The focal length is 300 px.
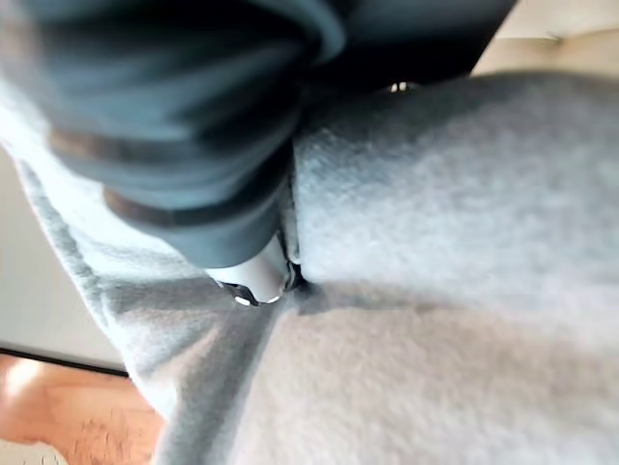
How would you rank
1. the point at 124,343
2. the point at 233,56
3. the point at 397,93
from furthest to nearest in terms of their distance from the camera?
the point at 124,343 > the point at 397,93 > the point at 233,56

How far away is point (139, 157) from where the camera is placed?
6.5cm

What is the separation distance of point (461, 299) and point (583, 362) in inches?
1.31

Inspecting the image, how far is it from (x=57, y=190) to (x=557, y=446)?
0.487ft

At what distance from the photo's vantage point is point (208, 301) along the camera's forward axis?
0.357 feet

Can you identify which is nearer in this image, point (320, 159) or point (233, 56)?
point (233, 56)

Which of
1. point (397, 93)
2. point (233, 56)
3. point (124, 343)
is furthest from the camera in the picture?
point (124, 343)

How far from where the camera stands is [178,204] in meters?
0.068

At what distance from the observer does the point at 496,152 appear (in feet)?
0.205

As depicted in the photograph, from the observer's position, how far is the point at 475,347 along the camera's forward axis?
8.6 centimetres

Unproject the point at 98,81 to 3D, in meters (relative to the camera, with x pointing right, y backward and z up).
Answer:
(-0.039, -0.060, 0.032)

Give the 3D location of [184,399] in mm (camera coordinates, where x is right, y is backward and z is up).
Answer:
(-37, -101, -51)

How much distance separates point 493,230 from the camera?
8.0cm

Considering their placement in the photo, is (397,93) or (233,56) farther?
(397,93)

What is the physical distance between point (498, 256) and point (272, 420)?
0.260 ft

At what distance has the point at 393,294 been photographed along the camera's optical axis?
87 mm

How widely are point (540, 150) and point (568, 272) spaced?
36 mm

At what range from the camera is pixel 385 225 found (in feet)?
0.252

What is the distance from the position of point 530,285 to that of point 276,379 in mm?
76

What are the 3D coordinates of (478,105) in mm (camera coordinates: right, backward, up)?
(36, -60, 28)

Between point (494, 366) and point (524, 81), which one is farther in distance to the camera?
point (494, 366)

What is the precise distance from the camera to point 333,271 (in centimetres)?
8.9
